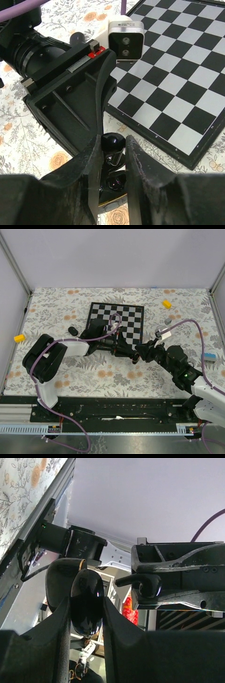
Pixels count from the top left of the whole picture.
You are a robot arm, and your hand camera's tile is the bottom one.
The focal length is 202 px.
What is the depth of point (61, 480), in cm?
54.0
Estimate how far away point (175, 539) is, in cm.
78.9
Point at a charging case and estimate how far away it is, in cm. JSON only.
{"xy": [86, 601], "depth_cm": 13.0}
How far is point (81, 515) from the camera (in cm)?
80.5
